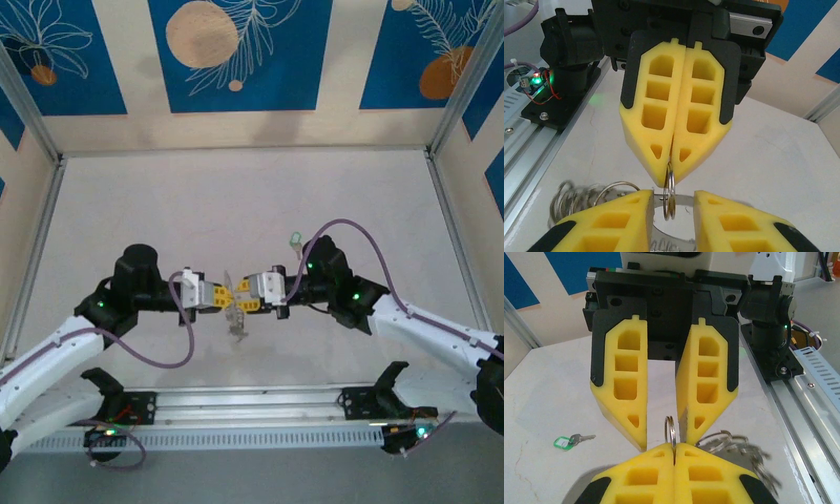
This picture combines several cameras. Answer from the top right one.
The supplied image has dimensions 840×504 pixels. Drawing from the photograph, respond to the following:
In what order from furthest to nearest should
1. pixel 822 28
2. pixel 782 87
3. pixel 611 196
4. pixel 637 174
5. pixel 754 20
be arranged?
pixel 782 87 > pixel 822 28 > pixel 637 174 > pixel 611 196 > pixel 754 20

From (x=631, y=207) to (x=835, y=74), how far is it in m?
0.826

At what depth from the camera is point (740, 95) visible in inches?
5.78

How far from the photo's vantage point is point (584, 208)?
0.266 meters

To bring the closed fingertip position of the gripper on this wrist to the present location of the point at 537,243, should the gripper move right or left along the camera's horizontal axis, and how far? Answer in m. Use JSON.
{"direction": "left", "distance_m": 0.037}

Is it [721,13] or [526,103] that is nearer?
[721,13]

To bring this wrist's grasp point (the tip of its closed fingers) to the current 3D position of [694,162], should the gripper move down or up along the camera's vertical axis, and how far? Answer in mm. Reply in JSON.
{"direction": "up", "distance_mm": 18}

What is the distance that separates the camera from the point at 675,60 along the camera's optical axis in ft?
0.306

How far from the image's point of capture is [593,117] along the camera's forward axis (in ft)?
1.254

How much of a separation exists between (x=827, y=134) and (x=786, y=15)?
42.6 centimetres

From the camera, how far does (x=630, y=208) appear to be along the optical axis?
7.2cm

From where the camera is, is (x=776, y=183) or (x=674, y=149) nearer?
(x=674, y=149)

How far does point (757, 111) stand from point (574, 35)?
1.728 ft

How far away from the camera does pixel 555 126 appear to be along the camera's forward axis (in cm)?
33.3

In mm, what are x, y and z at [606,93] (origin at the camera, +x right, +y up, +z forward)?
(-138, 69, 439)

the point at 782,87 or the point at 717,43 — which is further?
the point at 782,87

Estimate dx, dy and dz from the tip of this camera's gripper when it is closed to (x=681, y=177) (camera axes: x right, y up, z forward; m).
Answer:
(0.003, 0.011, -0.004)

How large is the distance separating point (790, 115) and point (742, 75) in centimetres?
65.2

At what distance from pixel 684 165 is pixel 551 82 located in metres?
0.358

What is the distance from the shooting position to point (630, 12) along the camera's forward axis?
4.09 inches

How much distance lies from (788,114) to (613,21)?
716 millimetres

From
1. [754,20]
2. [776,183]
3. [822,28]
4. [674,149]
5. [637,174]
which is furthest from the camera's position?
[822,28]

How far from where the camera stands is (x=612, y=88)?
17.98 inches

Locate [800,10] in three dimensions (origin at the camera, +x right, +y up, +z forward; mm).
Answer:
(346, 307, 545)

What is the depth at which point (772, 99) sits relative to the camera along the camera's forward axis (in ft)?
2.441

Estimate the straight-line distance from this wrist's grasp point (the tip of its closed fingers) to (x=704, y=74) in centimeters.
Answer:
6.1

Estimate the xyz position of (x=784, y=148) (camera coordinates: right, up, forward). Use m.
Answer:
(0.298, -0.060, 0.538)
